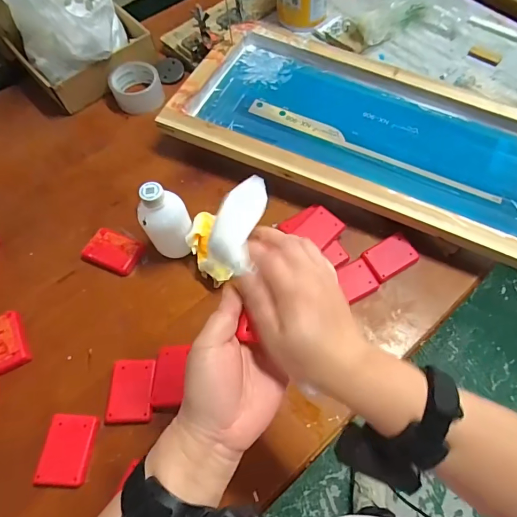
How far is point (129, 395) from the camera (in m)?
0.534
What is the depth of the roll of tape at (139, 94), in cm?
75.8
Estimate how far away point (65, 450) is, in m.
0.496
